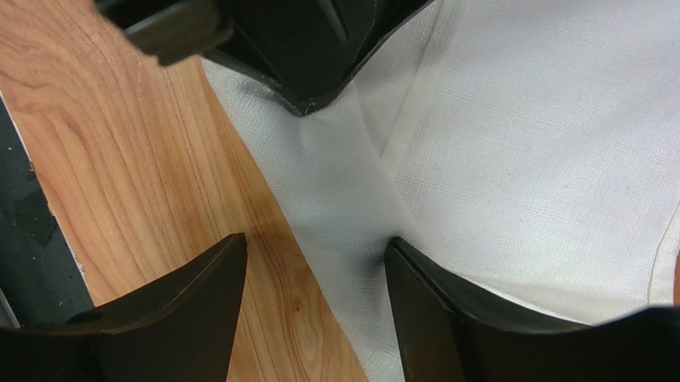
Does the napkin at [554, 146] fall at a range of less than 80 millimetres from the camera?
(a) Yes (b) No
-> (b) No
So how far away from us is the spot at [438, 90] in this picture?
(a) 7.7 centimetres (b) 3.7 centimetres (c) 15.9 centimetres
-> (c) 15.9 centimetres
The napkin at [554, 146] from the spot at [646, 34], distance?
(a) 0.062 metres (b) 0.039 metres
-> (a) 0.062 metres
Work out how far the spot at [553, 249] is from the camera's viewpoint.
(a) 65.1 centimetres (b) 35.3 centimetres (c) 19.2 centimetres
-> (c) 19.2 centimetres
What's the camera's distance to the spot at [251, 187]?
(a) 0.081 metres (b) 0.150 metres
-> (b) 0.150 metres
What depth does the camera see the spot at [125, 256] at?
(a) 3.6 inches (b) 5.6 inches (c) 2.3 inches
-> (b) 5.6 inches
